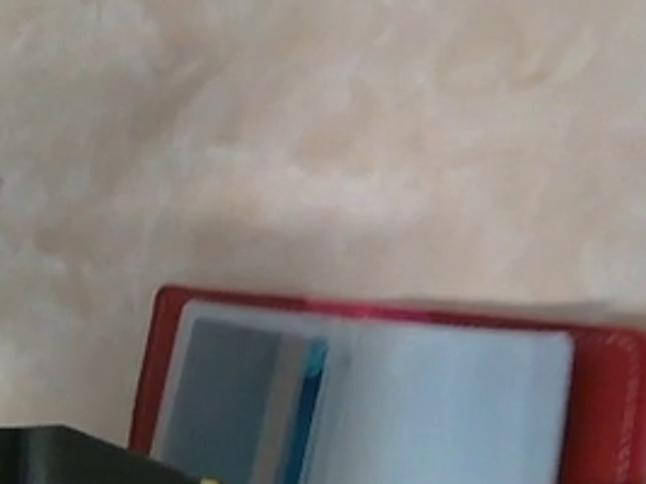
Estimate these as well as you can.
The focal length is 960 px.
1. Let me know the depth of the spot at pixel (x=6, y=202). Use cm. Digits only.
39.0
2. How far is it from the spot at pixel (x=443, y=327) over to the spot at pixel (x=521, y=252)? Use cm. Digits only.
2.6
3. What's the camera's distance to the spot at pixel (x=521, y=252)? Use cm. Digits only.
22.8
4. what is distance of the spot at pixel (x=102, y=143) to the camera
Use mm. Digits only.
355
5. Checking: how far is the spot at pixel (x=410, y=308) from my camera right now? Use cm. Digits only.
24.6
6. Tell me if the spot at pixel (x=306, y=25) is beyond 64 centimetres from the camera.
no
